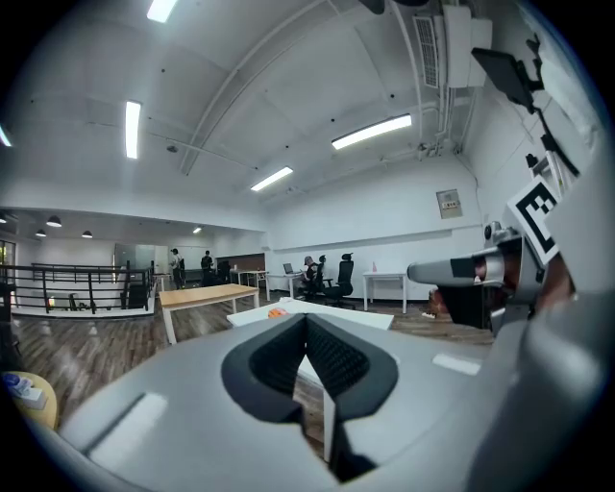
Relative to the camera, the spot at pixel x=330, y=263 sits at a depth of 3.3 m.
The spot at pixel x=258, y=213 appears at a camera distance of 4.2 m.
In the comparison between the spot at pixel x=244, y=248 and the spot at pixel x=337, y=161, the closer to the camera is the spot at pixel x=337, y=161.
